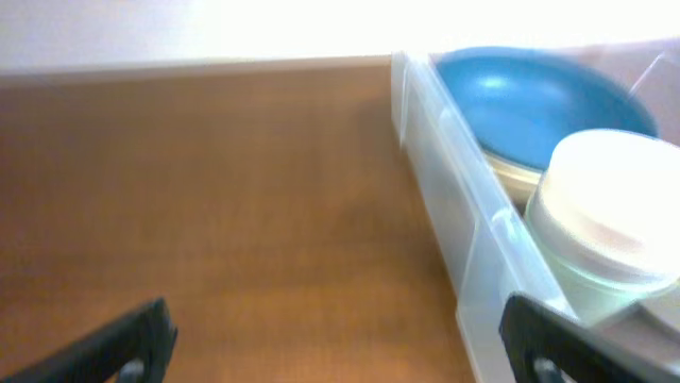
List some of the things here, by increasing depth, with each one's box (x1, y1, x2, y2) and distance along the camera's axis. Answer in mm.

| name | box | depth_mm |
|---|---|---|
| white lidded jar | [525, 129, 680, 326] | 156 |
| blue bowl | [437, 48, 657, 171] | 392 |

